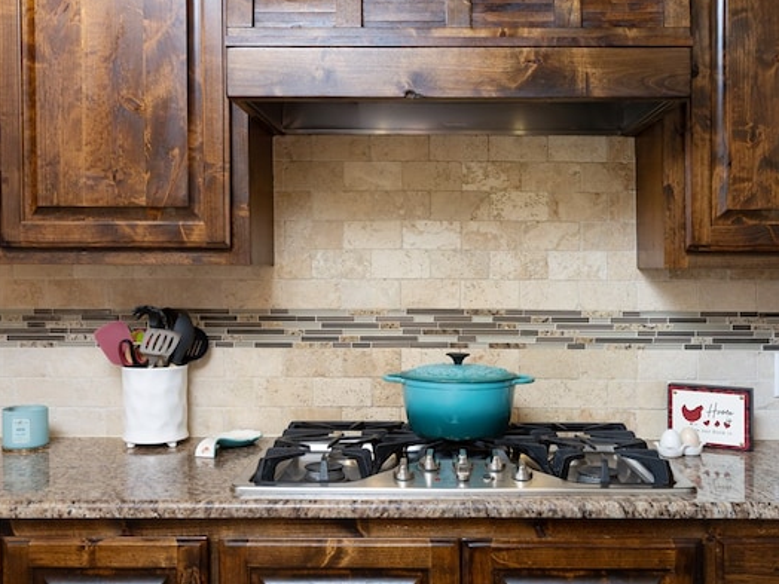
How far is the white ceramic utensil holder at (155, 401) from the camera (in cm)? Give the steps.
Edges: (155, 367), (155, 445)
True size: about 20.6 cm
Size in pixels = 445 - 367 = 78 px
Focal length: about 750 px
Depth = focal length * true size / size in pixels = 750 * 20.6 / 78 = 198.1 cm
